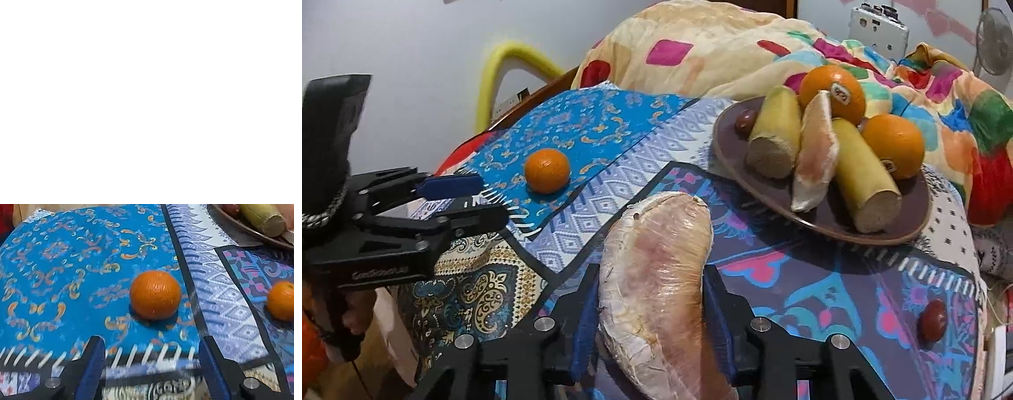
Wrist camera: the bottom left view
How much distance separates the camera from the loose orange located at column 155, row 294?
[A] 11 in [B] 6 in [C] 1 in [D] 3 in
B
Can the hand, opened 0.57 in, get around the loose orange located at column 155, row 294?
[A] Yes [B] No
B
